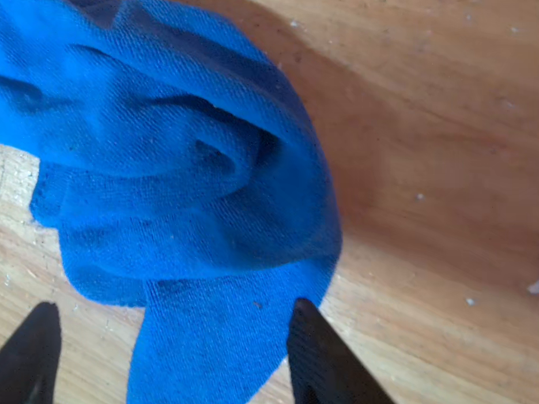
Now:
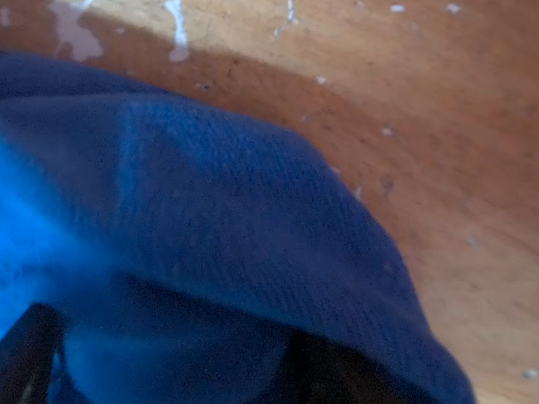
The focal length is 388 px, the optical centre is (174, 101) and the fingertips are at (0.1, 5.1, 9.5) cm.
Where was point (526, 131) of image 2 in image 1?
[381, 15]
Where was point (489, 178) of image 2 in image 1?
[362, 49]
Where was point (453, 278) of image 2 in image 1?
[350, 122]
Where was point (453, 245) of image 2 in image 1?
[346, 99]
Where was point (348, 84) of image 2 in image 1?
out of view
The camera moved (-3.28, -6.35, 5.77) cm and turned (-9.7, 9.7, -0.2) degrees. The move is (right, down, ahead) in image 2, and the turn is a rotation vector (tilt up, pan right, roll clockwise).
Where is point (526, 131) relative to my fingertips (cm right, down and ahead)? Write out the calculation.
Match in image 1: (381, 15)
Lens distortion: small
With the camera's turn undone = (381, 15) rotated by (9.7, -9.7, 0.2) degrees = (311, -48)
Parallax in x = 311 - 526 = -215 px
Pixels from centre = 311 - 174 = 137 px
Depth = (focal length * move right - pixels from centre * move ahead) / parallax = (388 * (-3.28) - 137 * 5.77) / (-215) = (-1272.64 - 790.49) / (-215) = -2063.13 / (-215) = 9.6 cm
Right of the camera = (x - centre x) * depth / focal length = (526 - 174) * 9.6 / 388 = 8.7 cm
Down from the camera = (y - centre y) * depth / focal length = (131 - 101) * 9.6 / 388 = 0.7 cm
Offset = (right, down, depth) - fingertips = (8.7, 0.7, 9.6) - (0.1, 5.1, 9.5) = (8.6, -4.4, 0.1) cm
If I closed now, would that point be between the fingertips? no
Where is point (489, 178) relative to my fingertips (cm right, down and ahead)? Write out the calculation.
Match in image 1: (362, 49)
Lens distortion: small
With the camera's turn undone = (362, 49) rotated by (9.7, -9.7, 0.2) degrees = (292, -14)
Parallax in x = 292 - 489 = -197 px
Pixels from centre = 292 - 174 = 118 px
Depth = (focal length * move right - pixels from centre * move ahead) / parallax = (388 * (-3.28) - 118 * 5.77) / (-197) = (-1272.64 - 680.86) / (-197) = -1953.5 / (-197) = 9.9 cm
Right of the camera: about 8.0 cm
Down from the camera: about 1.8 cm
Offset = (right, down, depth) - fingertips = (8.0, 1.8, 9.9) - (0.1, 5.1, 9.5) = (7.9, -3.3, 0.4) cm
If I closed now, would that point be between the fingertips? no
